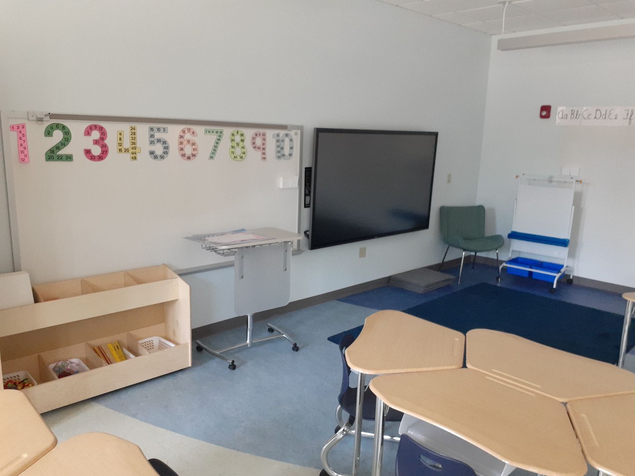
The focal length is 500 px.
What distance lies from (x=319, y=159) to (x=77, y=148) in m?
2.02

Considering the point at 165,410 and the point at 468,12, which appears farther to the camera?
the point at 468,12

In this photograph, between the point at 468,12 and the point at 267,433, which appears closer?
the point at 267,433

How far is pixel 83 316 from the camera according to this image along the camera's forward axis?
2979mm

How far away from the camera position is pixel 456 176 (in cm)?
631

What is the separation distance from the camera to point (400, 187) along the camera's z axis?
531 centimetres

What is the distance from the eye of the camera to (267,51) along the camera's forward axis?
3.97 meters

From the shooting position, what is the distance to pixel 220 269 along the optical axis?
4.04 m

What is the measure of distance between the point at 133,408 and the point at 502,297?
3941 mm

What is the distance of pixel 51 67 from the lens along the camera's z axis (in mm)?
2938

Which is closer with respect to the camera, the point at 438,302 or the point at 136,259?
the point at 136,259

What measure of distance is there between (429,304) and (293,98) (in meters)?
2.44

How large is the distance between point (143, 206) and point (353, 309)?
7.45ft

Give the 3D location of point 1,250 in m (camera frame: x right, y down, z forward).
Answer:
(-1.87, 0.07, 2.94)

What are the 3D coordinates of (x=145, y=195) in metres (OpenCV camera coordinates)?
(-1.20, -0.29, 3.46)

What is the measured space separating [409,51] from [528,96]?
6.41 feet

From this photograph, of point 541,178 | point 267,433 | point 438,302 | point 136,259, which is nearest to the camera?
point 267,433

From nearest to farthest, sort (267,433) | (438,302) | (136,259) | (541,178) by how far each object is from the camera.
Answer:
(267,433), (136,259), (438,302), (541,178)

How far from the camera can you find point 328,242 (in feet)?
15.4

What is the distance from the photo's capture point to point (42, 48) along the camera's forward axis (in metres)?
2.89

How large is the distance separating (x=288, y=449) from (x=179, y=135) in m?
2.22

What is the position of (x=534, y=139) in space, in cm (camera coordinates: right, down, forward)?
(273, -124, 624)

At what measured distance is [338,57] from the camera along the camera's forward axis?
454 centimetres
